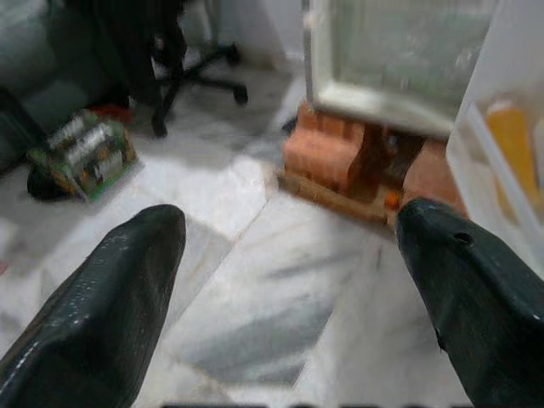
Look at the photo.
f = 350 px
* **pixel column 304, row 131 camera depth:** 102.8 centimeters
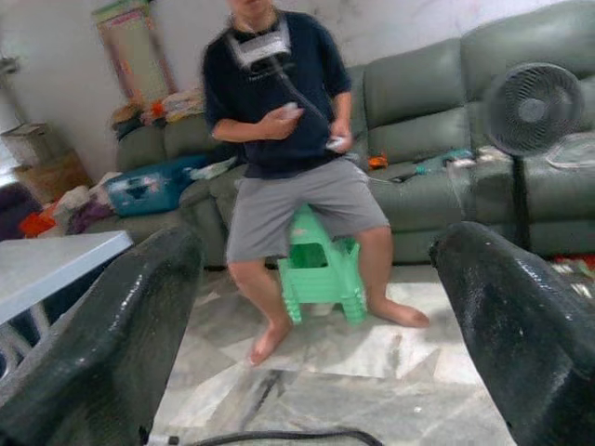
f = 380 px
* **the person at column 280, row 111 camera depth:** 105.2 centimeters
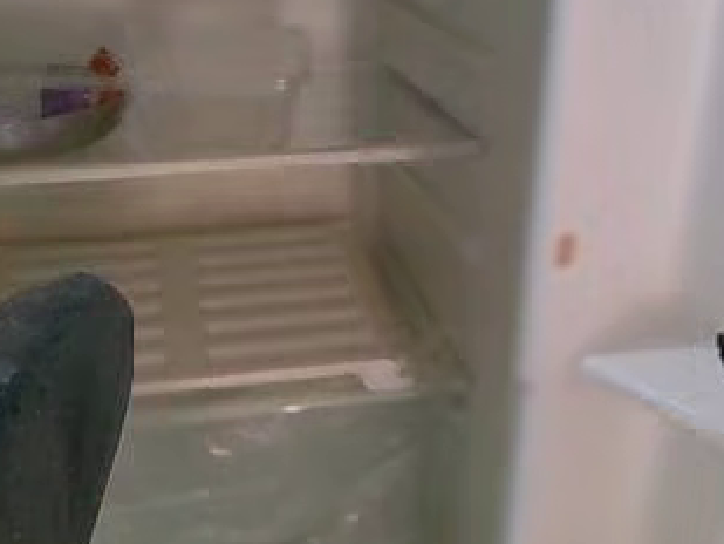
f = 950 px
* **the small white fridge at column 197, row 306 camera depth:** 78.8 centimeters
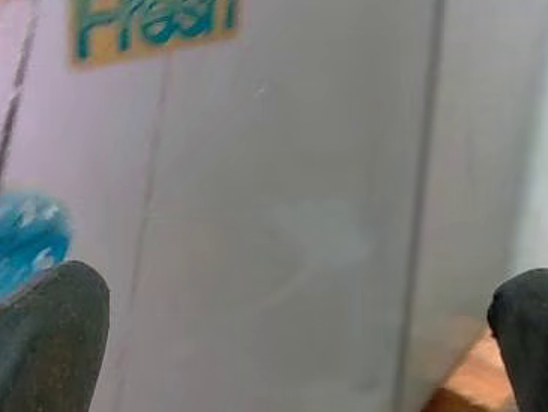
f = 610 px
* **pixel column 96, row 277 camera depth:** 9.8 centimeters
